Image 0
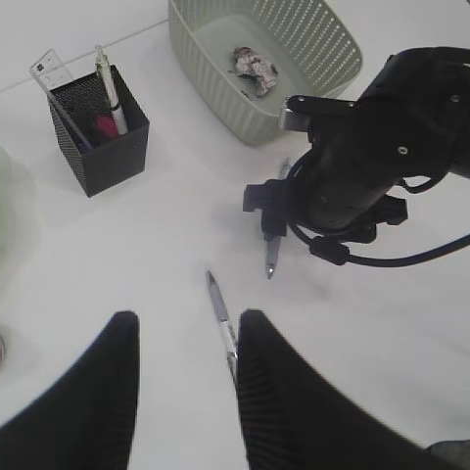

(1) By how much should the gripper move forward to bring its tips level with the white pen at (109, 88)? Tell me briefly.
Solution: Still 37.4 centimeters.
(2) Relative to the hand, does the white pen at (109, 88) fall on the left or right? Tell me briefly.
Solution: Easy: left.
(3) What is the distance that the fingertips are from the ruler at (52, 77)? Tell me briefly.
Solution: About 37.4 centimeters.
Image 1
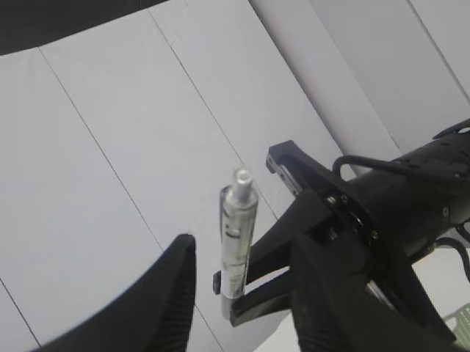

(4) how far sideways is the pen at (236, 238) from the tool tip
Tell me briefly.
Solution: Close to 0.2 centimeters to the left.
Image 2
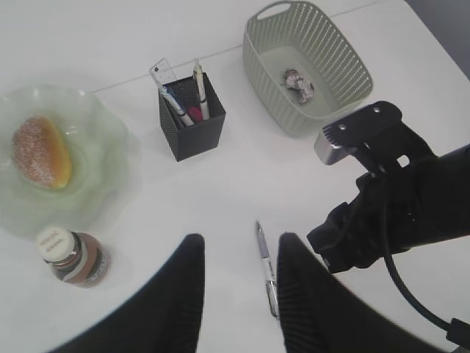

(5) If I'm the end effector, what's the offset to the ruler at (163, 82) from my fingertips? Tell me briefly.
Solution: Travel 10.2 centimeters to the left, 0.2 centimeters up and 39.1 centimeters forward.
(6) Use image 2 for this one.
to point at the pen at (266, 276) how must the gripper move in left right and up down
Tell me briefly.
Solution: 3.9 centimeters to the right and 26.4 centimeters down.
